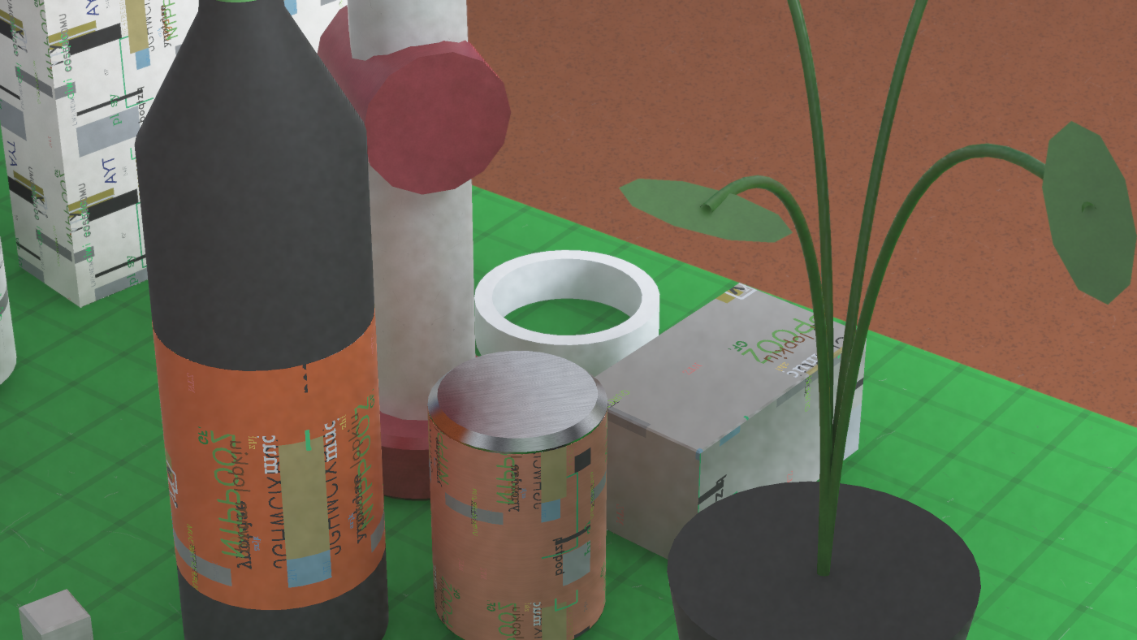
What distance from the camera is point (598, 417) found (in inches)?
39.61

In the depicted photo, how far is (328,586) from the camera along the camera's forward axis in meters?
1.009

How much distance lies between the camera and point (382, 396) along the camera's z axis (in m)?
1.135

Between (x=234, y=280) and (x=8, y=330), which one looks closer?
(x=234, y=280)

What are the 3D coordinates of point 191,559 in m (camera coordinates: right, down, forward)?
(-0.154, 0.098, 1.011)

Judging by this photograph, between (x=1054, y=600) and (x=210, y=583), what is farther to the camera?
(x=1054, y=600)

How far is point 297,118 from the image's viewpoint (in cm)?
91.2

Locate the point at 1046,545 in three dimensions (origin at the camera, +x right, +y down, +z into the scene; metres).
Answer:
(0.215, 0.101, 1.112)

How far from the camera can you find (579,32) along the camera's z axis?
3.125 metres

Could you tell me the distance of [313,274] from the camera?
933 mm

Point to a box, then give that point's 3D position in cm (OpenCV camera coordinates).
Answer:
(715, 413), at (6.4, 4.1, 108.4)

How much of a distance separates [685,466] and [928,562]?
167 millimetres

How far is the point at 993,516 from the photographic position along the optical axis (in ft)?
3.710

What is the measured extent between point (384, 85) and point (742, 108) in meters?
1.942

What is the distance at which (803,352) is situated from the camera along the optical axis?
1.128m

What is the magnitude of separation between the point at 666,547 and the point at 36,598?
276 millimetres

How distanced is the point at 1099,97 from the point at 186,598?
213.0 cm

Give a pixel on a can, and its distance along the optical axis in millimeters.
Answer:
[518,497], 998 millimeters

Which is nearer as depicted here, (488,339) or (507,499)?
(507,499)
